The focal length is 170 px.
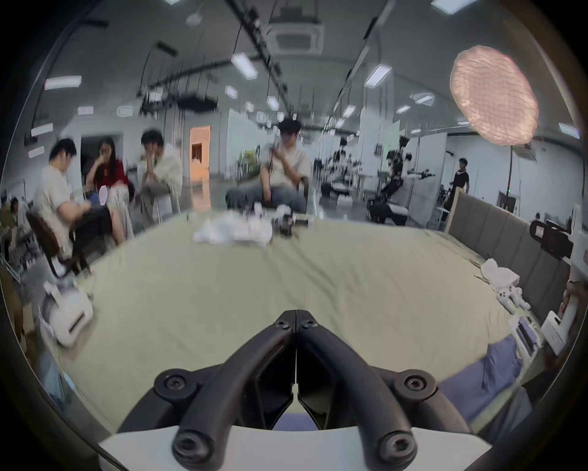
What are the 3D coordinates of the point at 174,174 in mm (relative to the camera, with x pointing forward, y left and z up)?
(1516, 1298, 660)

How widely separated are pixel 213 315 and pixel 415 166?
407.2 centimetres

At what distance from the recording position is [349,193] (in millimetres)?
3936

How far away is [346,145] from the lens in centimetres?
379.7

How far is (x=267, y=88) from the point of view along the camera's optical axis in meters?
5.46

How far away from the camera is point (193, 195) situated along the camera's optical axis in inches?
149.51

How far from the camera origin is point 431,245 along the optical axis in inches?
31.00

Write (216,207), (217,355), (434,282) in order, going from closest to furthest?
(217,355) → (434,282) → (216,207)

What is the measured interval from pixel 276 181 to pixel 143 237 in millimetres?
1084

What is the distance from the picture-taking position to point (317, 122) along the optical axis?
20.268ft

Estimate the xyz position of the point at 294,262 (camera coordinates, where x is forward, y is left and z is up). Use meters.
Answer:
(0.569, -0.001, -0.089)

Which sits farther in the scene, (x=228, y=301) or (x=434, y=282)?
(x=434, y=282)

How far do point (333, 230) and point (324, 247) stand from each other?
21.1 centimetres

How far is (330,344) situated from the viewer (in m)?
0.07

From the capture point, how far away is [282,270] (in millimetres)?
524

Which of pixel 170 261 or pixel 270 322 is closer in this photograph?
pixel 270 322

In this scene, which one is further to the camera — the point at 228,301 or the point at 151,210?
the point at 151,210

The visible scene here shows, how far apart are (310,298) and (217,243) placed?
1.431ft

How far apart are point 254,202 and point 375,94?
6412mm

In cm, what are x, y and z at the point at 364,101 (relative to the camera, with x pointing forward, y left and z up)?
(454.6, -243.7, 470.8)

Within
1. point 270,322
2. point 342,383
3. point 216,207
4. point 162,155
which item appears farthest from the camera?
point 216,207

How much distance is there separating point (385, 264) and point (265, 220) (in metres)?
0.53

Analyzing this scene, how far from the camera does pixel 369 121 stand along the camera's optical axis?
4.77m
